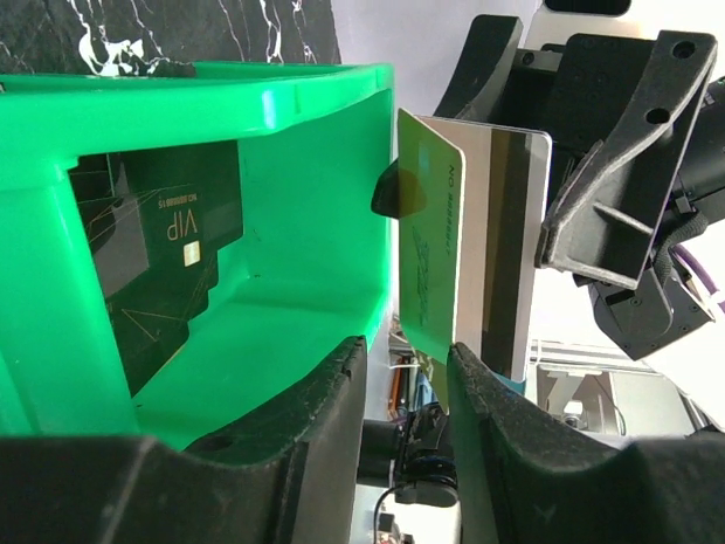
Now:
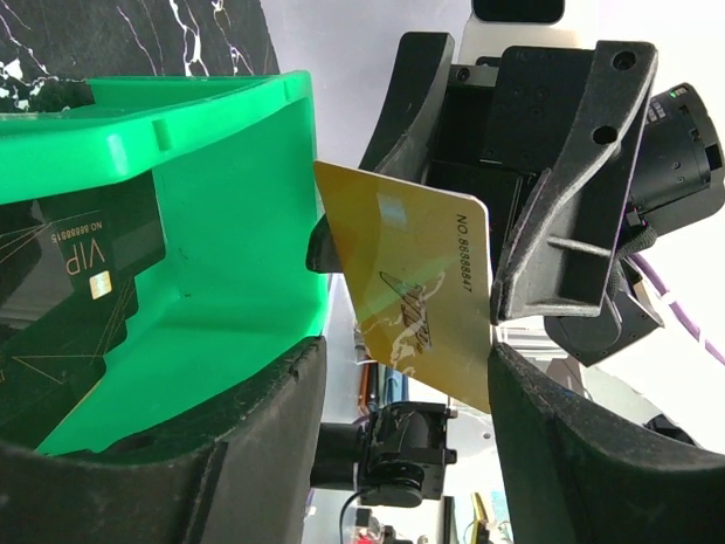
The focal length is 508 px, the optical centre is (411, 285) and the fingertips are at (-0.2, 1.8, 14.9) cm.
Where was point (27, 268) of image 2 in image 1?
[137, 229]
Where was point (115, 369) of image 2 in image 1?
[196, 335]
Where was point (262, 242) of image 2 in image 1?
[333, 227]
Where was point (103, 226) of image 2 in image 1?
[197, 198]
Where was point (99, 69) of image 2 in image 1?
[201, 55]
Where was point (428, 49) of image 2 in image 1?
[498, 30]
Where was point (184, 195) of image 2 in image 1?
[262, 179]
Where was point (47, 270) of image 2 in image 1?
[152, 234]
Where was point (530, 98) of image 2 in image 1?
[589, 83]
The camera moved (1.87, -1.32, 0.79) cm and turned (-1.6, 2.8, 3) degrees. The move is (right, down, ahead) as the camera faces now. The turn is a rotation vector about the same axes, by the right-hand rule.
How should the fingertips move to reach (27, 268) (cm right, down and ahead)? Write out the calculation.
In image 1: (137, 229)
Lens distortion: small
With the camera's turn undone = (137, 229) rotated by (1.6, -2.8, -3) degrees = (100, 228)
Disparity in x = 100 - 27 = 73 px
Pixels from centre = 100 - 411 = -311 px
Depth = (focal length * move right - pixels from centre * move ahead) / disparity = (508 * 1.87 - (-311) * 0.79) / 73 = (949.96 - (-245.69)) / 73 = 1195.65 / 73 = 16.4 cm
Right of the camera ~ -12.6 cm
Down from the camera ~ -0.6 cm
Offset = (right, down, depth) - fingertips = (-12.6, -0.6, 16.4) - (-0.2, 1.8, 14.9) = (-12.4, -2.4, 1.5) cm
Between the fingers? no
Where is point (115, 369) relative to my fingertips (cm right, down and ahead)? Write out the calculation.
In image 1: (196, 335)
Lens distortion: small
With the camera's turn undone = (196, 335) rotated by (1.6, -2.8, -3) degrees = (169, 334)
Disparity in x = 169 - 115 = 54 px
Pixels from centre = 169 - 411 = -242 px
Depth = (focal length * move right - pixels from centre * move ahead) / disparity = (508 * 1.87 - (-242) * 0.79) / 54 = (949.96 - (-191.18)) / 54 = 1141.14 / 54 = 21.1 cm
Right of the camera ~ -12.5 cm
Down from the camera ~ 3.5 cm
Offset = (right, down, depth) - fingertips = (-12.5, 3.5, 21.1) - (-0.2, 1.8, 14.9) = (-12.3, 1.7, 6.2) cm
Between the fingers? no
